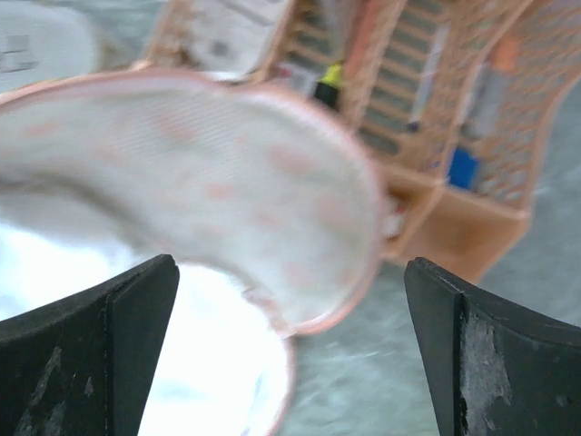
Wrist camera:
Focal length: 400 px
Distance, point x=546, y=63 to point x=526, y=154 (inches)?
3.9 inches
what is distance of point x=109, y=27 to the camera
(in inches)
14.4 inches
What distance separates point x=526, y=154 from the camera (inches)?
13.2 inches
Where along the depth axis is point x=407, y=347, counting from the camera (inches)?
15.0 inches
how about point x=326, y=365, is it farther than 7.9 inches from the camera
yep
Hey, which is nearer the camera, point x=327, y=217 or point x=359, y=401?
point x=327, y=217
